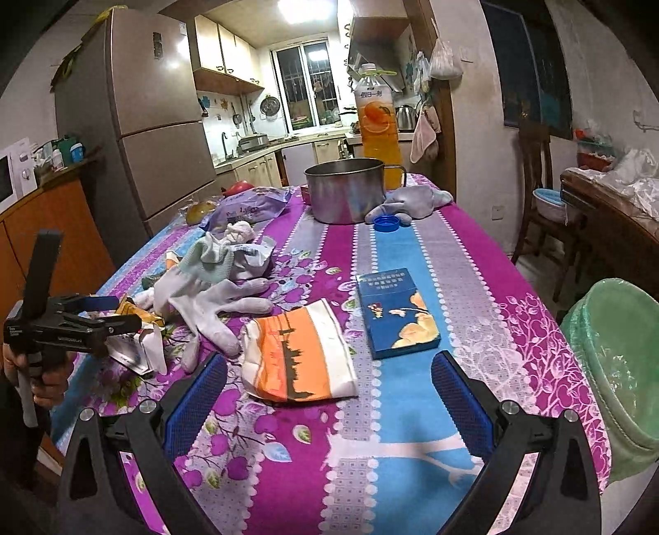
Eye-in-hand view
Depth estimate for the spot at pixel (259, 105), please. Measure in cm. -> 276.5 cm
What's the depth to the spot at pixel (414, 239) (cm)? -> 34.2 cm
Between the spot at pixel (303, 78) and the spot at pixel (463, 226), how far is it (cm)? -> 361.5 cm
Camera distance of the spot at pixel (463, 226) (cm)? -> 35.6 cm
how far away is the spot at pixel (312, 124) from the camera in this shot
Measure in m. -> 3.079 m
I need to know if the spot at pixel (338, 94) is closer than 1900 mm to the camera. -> no
